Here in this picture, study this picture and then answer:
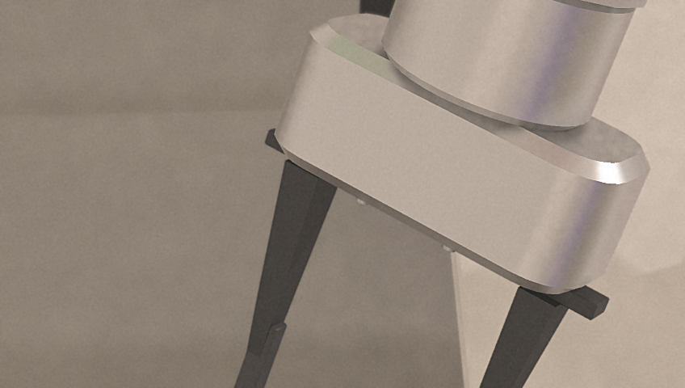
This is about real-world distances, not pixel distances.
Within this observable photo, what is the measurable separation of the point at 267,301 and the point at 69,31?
156.8 cm

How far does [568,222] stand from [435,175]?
1.80 inches

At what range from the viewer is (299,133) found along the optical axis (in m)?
0.59

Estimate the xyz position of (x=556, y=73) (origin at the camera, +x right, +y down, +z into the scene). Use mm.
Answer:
(66, -37, 552)

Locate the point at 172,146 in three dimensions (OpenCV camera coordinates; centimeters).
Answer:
(-19.5, -5.4, 204.6)

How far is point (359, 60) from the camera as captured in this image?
1.900 feet

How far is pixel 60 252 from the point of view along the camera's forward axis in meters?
1.95

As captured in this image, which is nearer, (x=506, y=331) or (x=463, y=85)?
(x=463, y=85)

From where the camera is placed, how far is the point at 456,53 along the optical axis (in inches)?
21.72

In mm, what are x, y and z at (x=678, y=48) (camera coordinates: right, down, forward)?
(214, -93, 1142)

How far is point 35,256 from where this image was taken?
194.8 cm

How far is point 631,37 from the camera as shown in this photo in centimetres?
114.8

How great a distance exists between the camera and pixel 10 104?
2084mm

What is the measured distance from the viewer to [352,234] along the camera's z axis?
197.0cm

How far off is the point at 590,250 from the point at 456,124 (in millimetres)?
58

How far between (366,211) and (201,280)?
20.3cm

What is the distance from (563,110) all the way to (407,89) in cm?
5.0

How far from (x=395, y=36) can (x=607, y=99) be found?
0.56 metres

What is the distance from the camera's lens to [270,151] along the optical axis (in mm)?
2043
